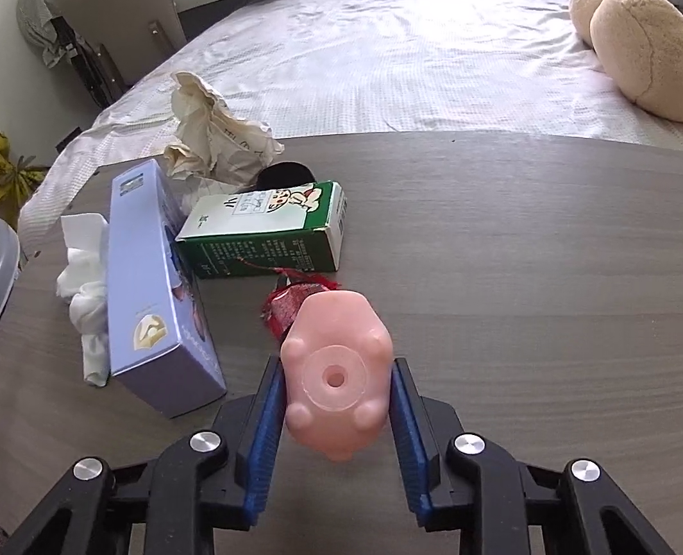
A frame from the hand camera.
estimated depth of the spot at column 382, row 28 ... 726 mm.
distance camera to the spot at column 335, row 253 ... 188 mm.
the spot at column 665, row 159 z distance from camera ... 208 mm.
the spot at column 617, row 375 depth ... 132 mm.
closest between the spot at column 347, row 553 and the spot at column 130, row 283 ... The spot at column 347, row 553.
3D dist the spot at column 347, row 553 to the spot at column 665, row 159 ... 314 mm.
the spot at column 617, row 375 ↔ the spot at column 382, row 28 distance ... 829 mm.
